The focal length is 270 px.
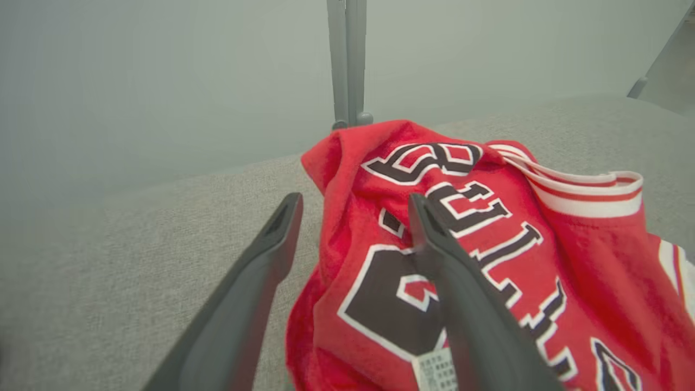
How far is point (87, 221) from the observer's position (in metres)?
0.20

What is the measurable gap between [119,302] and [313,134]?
0.46 metres

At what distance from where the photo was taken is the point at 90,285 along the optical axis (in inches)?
6.30

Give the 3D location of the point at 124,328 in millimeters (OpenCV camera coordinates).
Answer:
(-124, 79, 143)

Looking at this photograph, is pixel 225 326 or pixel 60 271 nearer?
pixel 225 326

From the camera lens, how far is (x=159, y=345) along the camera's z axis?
0.451 feet

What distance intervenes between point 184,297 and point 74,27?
15.76 inches

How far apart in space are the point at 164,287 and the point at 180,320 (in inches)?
1.03

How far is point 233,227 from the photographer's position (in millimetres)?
191

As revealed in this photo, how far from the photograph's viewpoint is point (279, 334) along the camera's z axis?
141mm

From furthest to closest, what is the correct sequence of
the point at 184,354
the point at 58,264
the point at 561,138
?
the point at 561,138 > the point at 58,264 > the point at 184,354

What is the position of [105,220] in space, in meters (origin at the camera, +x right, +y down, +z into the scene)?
(-0.188, 0.025, 0.201)

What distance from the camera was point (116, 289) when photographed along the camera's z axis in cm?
15.9

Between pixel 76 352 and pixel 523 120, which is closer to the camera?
pixel 76 352

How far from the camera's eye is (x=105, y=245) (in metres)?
0.18

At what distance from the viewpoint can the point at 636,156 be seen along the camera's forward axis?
11.08 inches

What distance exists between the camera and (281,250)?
0.08m

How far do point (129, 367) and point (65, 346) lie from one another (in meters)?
0.04

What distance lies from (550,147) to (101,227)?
398 millimetres

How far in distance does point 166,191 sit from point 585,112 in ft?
1.61

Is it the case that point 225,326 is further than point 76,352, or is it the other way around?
point 76,352

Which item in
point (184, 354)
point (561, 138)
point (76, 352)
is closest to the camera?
point (184, 354)

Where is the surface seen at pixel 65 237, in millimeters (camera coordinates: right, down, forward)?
(-211, 36, 189)
